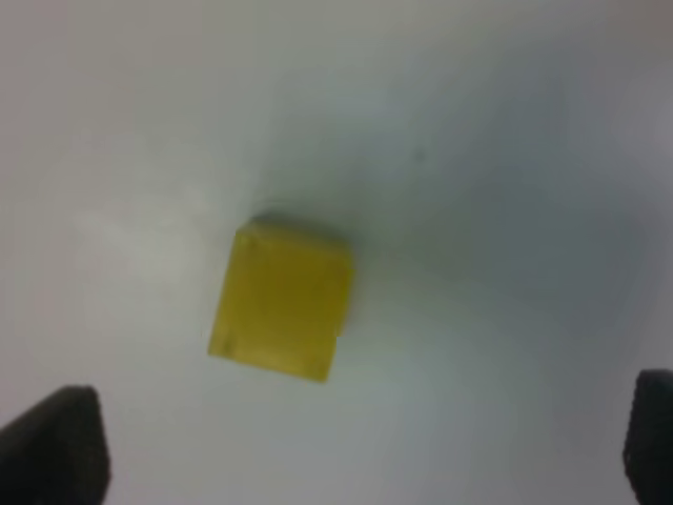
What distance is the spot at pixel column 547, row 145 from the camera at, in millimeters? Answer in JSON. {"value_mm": 234}
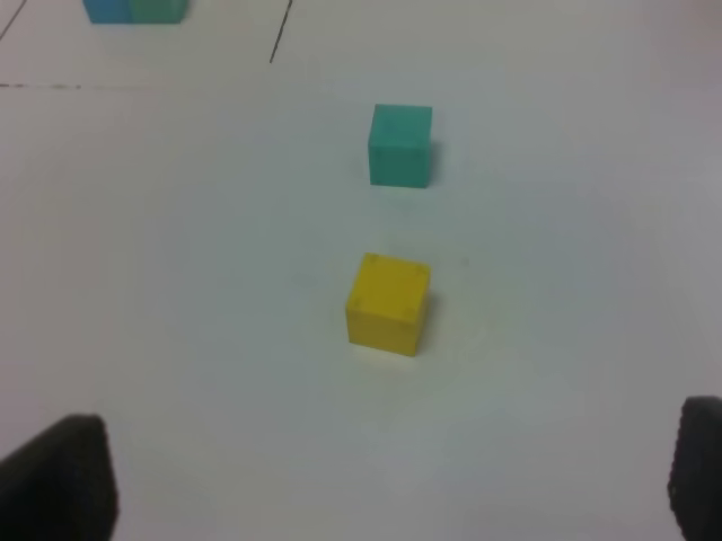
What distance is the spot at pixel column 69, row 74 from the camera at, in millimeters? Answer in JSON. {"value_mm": 592}
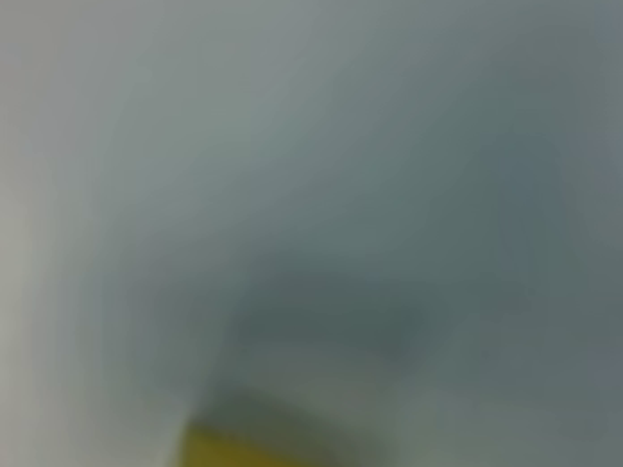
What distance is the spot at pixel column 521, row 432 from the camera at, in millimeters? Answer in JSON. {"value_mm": 236}
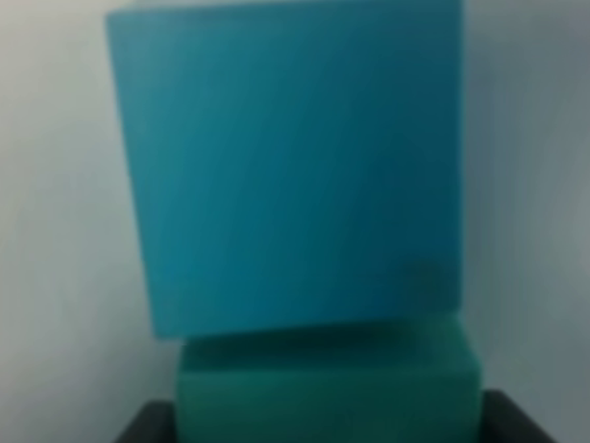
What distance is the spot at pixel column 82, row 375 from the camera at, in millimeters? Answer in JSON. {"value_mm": 140}
